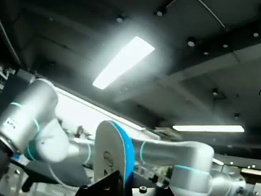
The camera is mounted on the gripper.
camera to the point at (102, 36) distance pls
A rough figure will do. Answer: 2.81 meters, roughly.
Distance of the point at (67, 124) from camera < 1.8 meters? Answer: No
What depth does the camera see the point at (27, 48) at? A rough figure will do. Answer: Maybe 3.76 meters.
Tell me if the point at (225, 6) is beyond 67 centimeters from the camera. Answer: Yes
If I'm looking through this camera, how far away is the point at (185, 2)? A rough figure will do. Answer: It's roughly 1.67 meters from the lens.
